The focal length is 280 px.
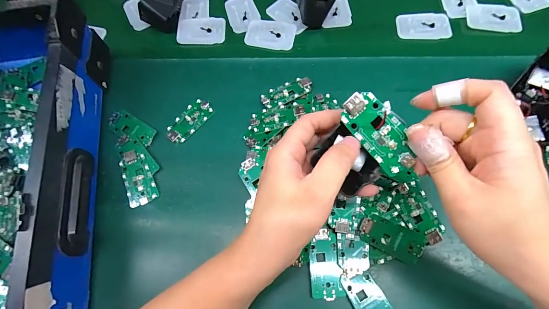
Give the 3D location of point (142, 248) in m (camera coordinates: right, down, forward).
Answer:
(-0.140, 0.099, 0.295)

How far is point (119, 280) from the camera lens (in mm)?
292

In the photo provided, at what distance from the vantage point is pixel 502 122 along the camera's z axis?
157 mm

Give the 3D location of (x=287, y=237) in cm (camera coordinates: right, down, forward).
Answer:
(0.8, 5.2, 17.4)

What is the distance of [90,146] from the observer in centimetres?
31.6

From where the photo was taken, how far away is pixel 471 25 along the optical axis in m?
0.374

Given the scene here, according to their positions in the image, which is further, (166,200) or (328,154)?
(166,200)

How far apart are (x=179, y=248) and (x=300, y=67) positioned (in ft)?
0.859

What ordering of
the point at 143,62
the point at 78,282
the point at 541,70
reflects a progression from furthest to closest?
the point at 143,62, the point at 541,70, the point at 78,282

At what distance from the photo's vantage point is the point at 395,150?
200 millimetres

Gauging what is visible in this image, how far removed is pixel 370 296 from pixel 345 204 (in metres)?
0.086

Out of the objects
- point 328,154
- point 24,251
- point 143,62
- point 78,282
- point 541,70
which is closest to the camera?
point 328,154

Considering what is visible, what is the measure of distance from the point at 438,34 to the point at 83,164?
462 millimetres

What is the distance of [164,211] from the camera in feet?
1.005

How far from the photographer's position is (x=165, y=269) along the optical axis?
0.290m

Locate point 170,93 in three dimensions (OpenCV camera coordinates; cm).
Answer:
(-13.6, -7.9, 36.6)

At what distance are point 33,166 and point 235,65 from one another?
24.6 centimetres

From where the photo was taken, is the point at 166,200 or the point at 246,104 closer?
the point at 166,200

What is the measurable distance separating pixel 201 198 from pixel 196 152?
0.189ft

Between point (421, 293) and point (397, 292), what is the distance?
0.022m

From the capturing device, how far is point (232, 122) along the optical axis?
13.45 inches

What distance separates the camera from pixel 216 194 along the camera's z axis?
308mm
